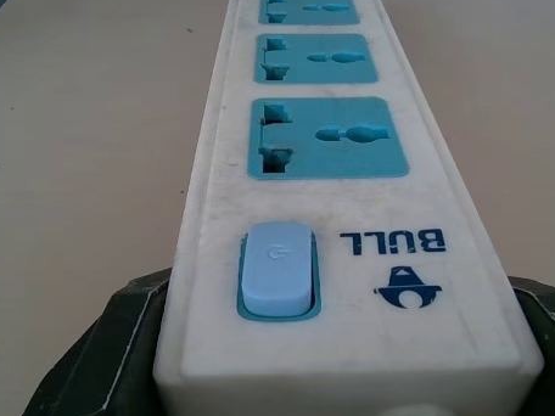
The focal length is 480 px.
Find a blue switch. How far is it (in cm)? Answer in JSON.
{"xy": [276, 279], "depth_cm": 7.1}
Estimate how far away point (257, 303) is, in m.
0.069
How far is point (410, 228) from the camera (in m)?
0.084
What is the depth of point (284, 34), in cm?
14.7
